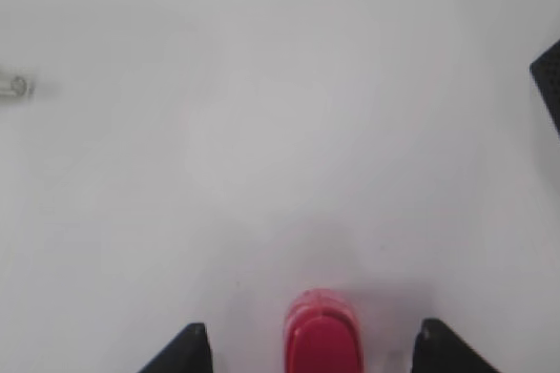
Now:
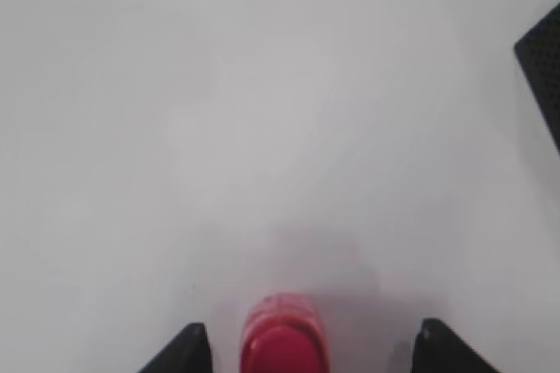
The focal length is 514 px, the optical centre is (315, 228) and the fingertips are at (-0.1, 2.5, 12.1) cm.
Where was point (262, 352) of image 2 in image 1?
[304, 338]
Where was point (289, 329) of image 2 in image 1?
[328, 319]
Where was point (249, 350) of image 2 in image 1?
[293, 336]
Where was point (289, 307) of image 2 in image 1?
[327, 300]
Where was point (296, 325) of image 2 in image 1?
[334, 315]
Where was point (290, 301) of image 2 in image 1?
[327, 294]
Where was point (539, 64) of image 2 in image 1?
[554, 83]
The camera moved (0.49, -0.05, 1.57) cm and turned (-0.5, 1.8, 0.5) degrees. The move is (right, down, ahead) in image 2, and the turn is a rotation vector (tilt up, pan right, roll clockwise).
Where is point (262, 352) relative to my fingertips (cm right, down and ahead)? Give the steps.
Same point in image 1: (304, 338)
Lens distortion: small
Corrected for the turn = (304, 338) rotated by (0.5, -1.8, -0.5) degrees = (289, 334)
Parallax in x = 289 - 262 = 27 px
Pixels from centre = 289 - 315 = -26 px
Depth = (focal length * move right - pixels from centre * move ahead) / parallax = (514 * 0.49 - (-26) * 1.57) / 27 = (251.86 - (-40.82)) / 27 = 292.68 / 27 = 10.8 cm
Right of the camera = (x - centre x) * depth / focal length = (262 - 315) * 10.8 / 514 = -1.1 cm
Down from the camera = (y - centre y) * depth / focal length = (352 - 228) * 10.8 / 514 = 2.6 cm
From the fingertips = (right, down, depth) - fingertips = (-1.1, 2.6, 10.8) - (-0.1, 2.5, 12.1) = (-1.0, 0.1, -1.3) cm
Between the fingers? yes
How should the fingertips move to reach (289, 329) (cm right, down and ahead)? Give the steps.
Same point in image 1: (328, 319)
Lens distortion: small
Corrected for the turn = (328, 319) rotated by (0.5, -1.8, -0.5) degrees = (313, 314)
Parallax in x = 313 - 289 = 24 px
Pixels from centre = 313 - 315 = -2 px
Depth = (focal length * move right - pixels from centre * move ahead) / parallax = (514 * 0.49 - (-2) * 1.57) / 24 = (251.86 - (-3.14)) / 24 = 255 / 24 = 10.6 cm
Right of the camera = (x - centre x) * depth / focal length = (289 - 315) * 10.6 / 514 = -0.5 cm
Down from the camera = (y - centre y) * depth / focal length = (329 - 228) * 10.6 / 514 = 2.1 cm
From the fingertips = (right, down, depth) - fingertips = (-0.5, 2.1, 10.6) - (-0.1, 2.5, 12.1) = (-0.4, -0.4, -1.5) cm
Between the fingers? maybe
